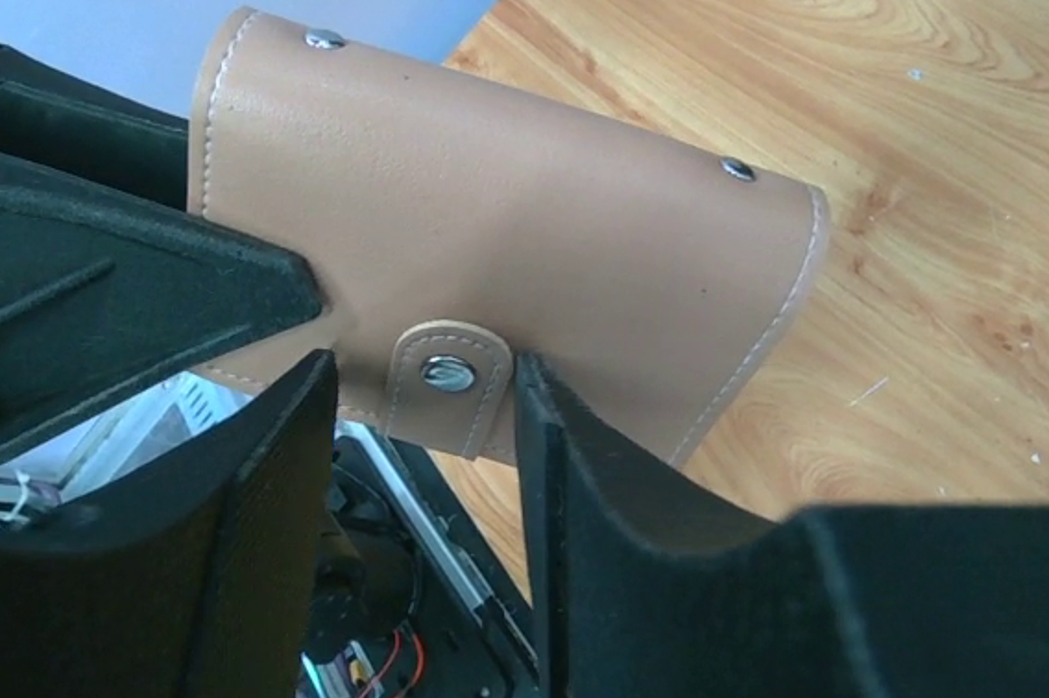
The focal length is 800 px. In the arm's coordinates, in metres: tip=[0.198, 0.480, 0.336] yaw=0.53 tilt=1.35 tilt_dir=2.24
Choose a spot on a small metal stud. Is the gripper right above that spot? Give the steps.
Small metal stud: pixel (320, 39)
Spot straight below the gripper: (426, 374)
Error right in the picture ≈ 0.007 m (as if seen from straight overhead; perspective puts the point's pixel left of the landing spot)
Error up in the picture ≈ 0.045 m
Picture right, in the arm's axes = (cos(yaw), sin(yaw)) = (cos(0.53), sin(0.53)) = (0.863, 0.506)
Picture up, in the arm's axes = (-sin(yaw), cos(yaw)) = (-0.506, 0.863)
Move = error right · picture right + error up · picture up = 0.007 · (0.863, 0.506) + 0.045 · (-0.506, 0.863) = (-0.017, 0.042) m
Target = tip + move = (0.198, 0.480) + (-0.017, 0.042) = (0.181, 0.522) m
Length of the move = √((-0.017)² + 0.042²) = 0.045 m
Lined up (within 0.02 m)? 0.045 ≥ 0.02, so no
